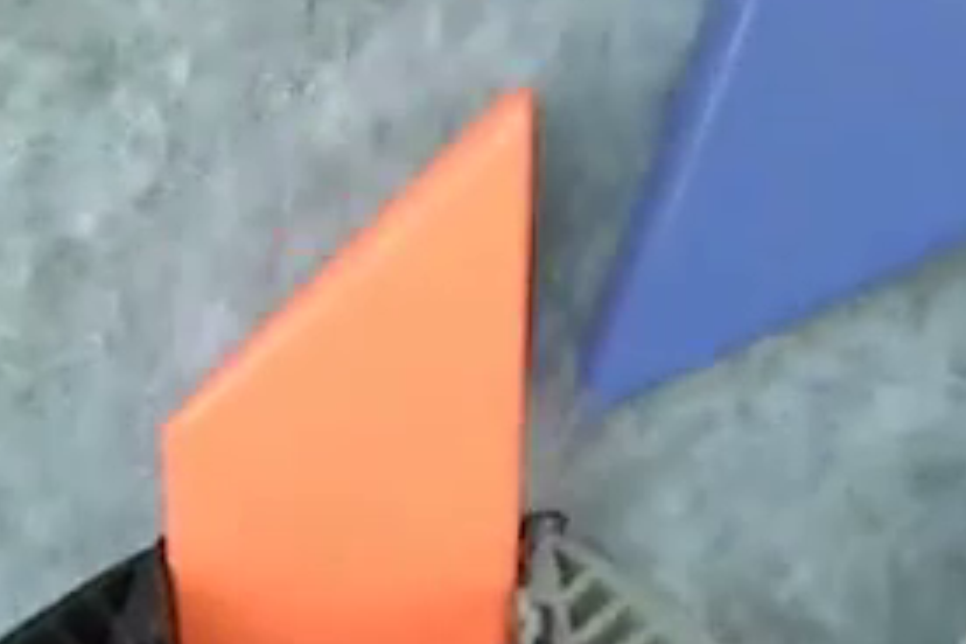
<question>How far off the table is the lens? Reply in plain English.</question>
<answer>The lens's height over the table is 10.0 cm.</answer>
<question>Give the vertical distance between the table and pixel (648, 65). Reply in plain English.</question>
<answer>Pixel (648, 65) is 0.0 cm above the table.</answer>
